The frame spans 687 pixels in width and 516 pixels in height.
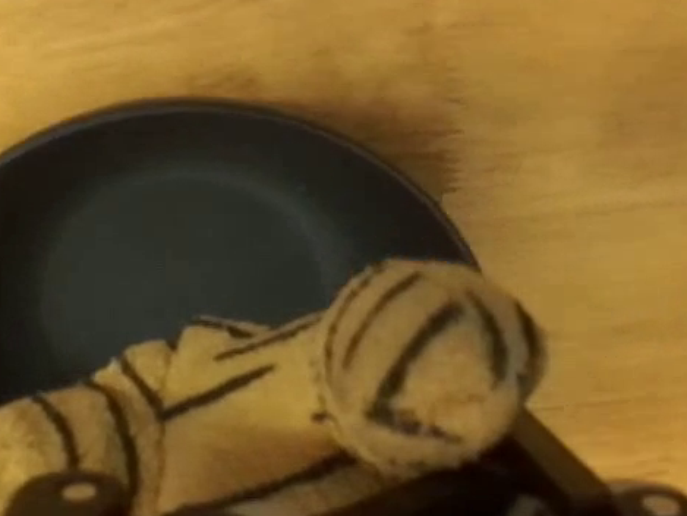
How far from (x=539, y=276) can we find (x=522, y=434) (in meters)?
0.217

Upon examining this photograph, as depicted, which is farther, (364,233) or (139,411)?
(364,233)

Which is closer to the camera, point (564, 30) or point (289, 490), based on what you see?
point (289, 490)

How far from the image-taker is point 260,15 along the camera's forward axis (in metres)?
0.319

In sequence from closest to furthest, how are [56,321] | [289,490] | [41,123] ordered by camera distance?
1. [289,490]
2. [41,123]
3. [56,321]

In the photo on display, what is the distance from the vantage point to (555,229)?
0.360m

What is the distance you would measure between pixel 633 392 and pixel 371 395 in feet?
0.884

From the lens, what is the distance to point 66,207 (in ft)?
1.064

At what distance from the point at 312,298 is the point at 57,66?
0.351ft

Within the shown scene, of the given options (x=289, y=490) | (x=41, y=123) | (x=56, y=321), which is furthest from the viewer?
(x=56, y=321)

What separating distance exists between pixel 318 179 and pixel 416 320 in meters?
0.175

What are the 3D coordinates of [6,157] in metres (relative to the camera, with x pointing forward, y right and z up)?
(0.260, -0.082, 0.024)

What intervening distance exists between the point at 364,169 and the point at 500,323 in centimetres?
13.9

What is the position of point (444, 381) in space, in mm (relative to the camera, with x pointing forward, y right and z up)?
(142, 13, -16)

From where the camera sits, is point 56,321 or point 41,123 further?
point 56,321

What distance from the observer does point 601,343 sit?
379 mm

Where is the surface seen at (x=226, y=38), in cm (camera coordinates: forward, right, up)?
(32.0, -3.5, 6.4)

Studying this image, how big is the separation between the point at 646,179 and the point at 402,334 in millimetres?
235

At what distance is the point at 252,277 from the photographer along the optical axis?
13.63 inches

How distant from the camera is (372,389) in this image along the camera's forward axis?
0.142m

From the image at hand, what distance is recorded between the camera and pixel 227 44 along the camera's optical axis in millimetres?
320

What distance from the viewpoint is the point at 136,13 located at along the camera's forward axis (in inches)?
12.32

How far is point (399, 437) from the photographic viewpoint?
14.1 centimetres
